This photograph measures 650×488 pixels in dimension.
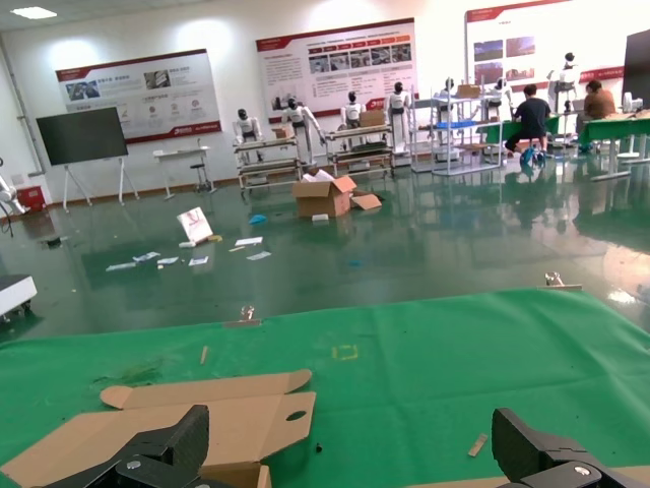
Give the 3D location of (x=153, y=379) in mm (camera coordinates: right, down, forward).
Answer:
(-269, 206, 614)

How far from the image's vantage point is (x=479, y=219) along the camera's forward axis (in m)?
3.991

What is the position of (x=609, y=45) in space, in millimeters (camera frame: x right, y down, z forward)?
(4515, -3215, 6285)

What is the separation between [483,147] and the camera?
652.9cm

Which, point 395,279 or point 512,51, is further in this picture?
point 512,51

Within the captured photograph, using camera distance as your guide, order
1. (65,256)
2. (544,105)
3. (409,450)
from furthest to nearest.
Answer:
1. (544,105)
2. (65,256)
3. (409,450)

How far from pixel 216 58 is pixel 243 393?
720.7 cm

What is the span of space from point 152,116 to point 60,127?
4.922 ft

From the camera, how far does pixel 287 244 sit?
3813 mm

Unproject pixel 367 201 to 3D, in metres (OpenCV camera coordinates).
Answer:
(0.466, -0.523, 4.664)

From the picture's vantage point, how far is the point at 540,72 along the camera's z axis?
6446 mm

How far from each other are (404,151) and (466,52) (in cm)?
186.1

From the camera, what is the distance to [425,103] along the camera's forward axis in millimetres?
6673

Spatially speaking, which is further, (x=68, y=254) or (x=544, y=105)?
(x=544, y=105)

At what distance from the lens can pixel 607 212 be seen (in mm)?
3730

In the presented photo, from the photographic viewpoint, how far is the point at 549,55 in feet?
20.862

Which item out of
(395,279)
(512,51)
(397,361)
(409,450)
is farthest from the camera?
(512,51)

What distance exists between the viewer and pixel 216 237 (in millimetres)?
4243

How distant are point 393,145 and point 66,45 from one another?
5.521 m

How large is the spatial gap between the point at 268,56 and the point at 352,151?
2.222 meters

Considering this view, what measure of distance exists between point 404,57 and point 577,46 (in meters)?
2.727

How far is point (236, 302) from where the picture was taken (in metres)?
2.732

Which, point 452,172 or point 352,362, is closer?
point 352,362
